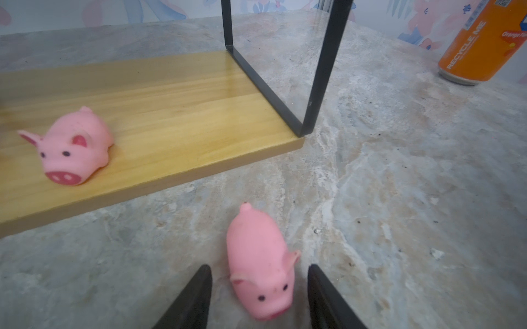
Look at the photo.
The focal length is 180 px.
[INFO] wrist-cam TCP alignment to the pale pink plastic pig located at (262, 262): Right by 2 millimeters, up by 16 millimeters
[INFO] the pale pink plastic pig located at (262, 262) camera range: 83 millimeters
